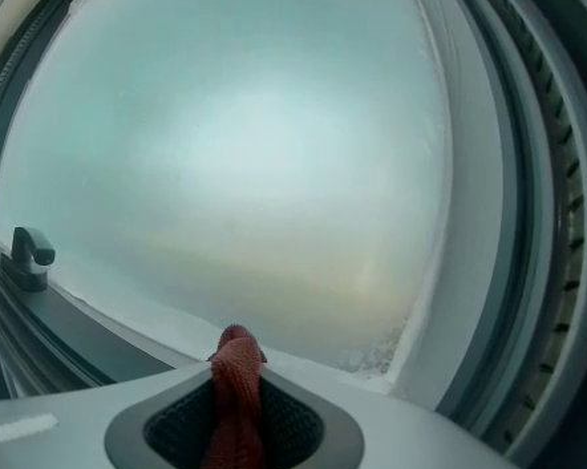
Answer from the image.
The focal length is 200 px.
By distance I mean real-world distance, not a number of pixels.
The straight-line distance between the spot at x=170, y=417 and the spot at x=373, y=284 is 12.2 centimetres.
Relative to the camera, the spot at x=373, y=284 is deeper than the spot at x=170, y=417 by 7.8 centimetres.
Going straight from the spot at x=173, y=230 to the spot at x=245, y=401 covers 11.5 centimetres.
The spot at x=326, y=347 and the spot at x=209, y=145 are 15.5 centimetres apart.
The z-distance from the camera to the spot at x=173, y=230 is 12.3 centimetres.
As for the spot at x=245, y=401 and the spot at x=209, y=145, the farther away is the spot at x=209, y=145.
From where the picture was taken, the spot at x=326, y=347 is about 11.6 centimetres away.
